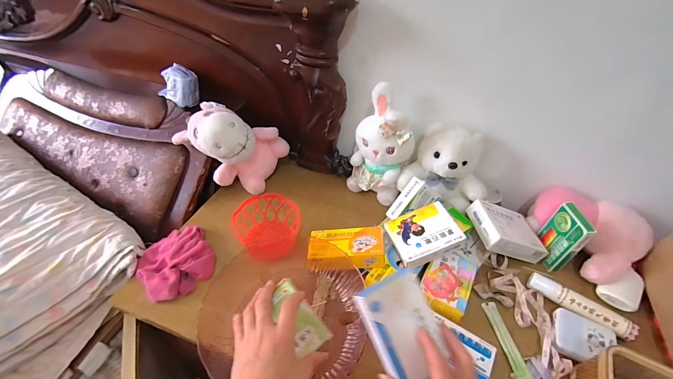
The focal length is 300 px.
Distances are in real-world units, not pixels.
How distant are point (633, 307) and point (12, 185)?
1215 millimetres

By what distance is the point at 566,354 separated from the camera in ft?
1.589

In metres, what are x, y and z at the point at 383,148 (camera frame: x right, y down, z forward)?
(0.099, -0.087, 0.634)

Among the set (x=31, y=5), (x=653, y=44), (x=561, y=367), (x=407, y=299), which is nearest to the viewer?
(x=407, y=299)

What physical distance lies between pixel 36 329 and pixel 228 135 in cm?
45.3

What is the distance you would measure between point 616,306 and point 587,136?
13.24 inches

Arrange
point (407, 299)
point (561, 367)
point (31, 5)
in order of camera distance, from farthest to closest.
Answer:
1. point (31, 5)
2. point (561, 367)
3. point (407, 299)

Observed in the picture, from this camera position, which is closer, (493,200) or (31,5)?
(493,200)

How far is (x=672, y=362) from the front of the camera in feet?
1.590

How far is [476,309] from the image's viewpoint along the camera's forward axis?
1.820 feet

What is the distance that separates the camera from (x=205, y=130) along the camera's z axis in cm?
59.9

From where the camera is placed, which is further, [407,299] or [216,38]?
[216,38]

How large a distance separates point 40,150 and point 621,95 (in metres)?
1.302

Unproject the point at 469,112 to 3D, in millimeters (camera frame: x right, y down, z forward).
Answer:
(289, -167, 654)

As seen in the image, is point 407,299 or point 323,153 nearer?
point 407,299

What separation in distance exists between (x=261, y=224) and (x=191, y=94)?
36.3 centimetres

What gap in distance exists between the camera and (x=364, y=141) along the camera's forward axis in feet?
2.162

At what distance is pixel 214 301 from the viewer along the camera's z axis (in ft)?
1.691

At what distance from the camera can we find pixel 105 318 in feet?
1.935

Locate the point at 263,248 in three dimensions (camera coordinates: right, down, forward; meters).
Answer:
(-0.132, 0.108, 0.548)

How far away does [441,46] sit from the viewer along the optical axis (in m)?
0.602

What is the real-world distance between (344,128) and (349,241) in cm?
32.6

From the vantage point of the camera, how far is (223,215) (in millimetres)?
695
